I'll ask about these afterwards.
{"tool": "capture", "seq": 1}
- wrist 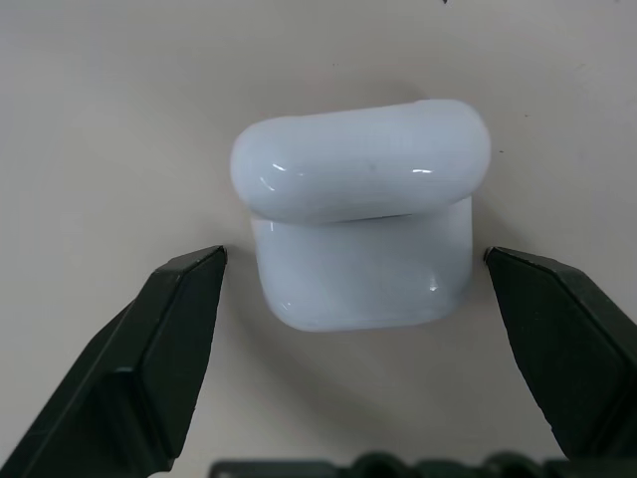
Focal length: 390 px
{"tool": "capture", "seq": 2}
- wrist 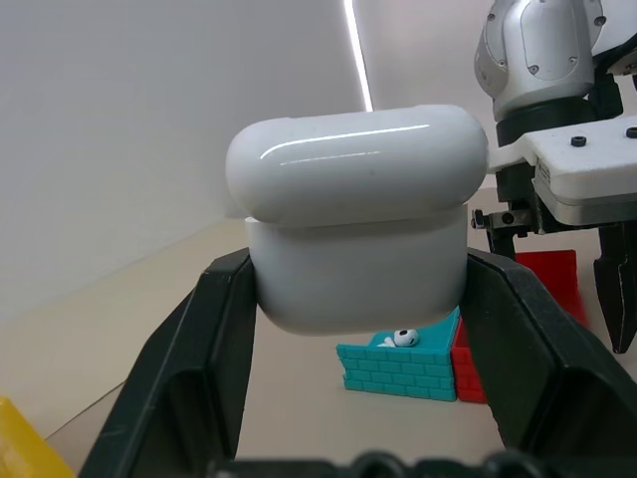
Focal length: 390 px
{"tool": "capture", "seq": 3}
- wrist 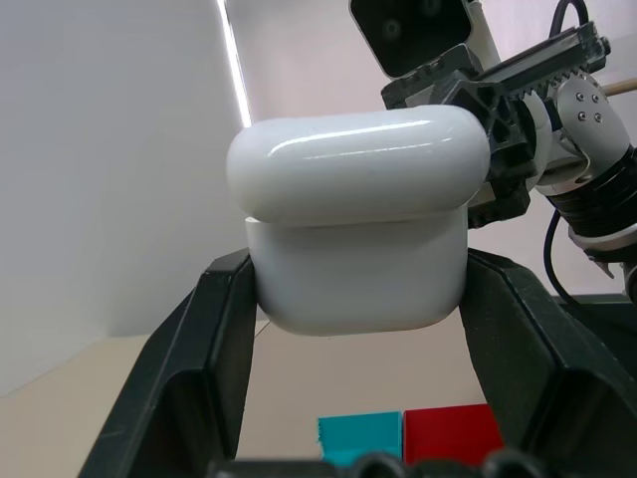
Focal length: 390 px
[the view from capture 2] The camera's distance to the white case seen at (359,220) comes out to eight centimetres.
